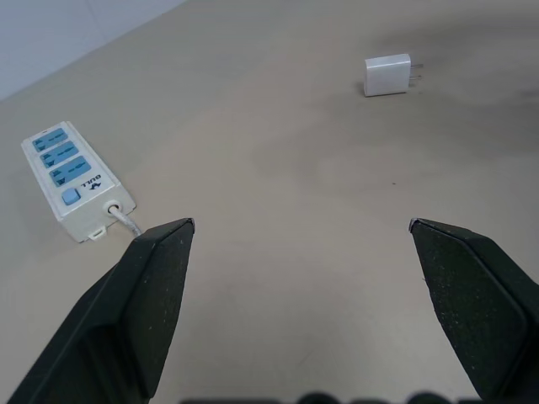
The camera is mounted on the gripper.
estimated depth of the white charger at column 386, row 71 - 33.1 centimeters.
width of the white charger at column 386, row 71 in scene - 4.4 centimeters.
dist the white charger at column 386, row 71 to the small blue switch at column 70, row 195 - 31.3 centimeters.
